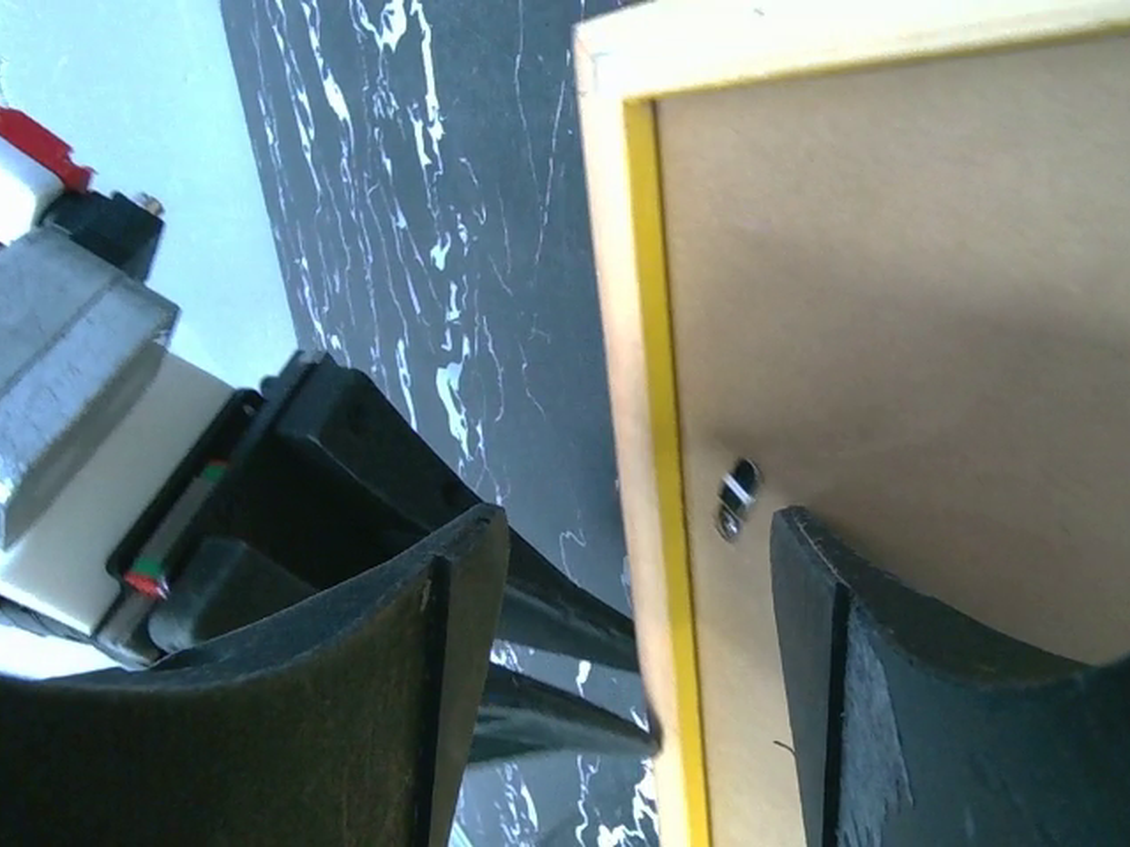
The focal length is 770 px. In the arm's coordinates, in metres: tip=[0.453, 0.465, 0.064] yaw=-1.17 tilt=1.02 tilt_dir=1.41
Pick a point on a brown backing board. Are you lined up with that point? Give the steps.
Brown backing board: at (1044, 263)
Where the gripper would land if it went straight down: (747, 480)
Offset right in the image ≈ 0.055 m
Offset up in the image ≈ 0.054 m
Image right, in the arm's axes = (cos(yaw), sin(yaw)) = (cos(-1.17), sin(-1.17)) = (0.390, -0.921)
Image up, in the arm's axes = (-sin(yaw), cos(yaw)) = (0.921, 0.390)
Move = offset right × image right + offset up × image up = 0.055 × (0.390, -0.921) + 0.054 × (0.921, 0.390) = (0.071, -0.030) m
Goal = tip + move = (0.453, 0.465) + (0.071, -0.030) = (0.524, 0.435) m
Length of the move = √(0.071² + (-0.030)²) = 0.077 m
Lined up (within 0.02 m)? 0.077 ≥ 0.02, so no
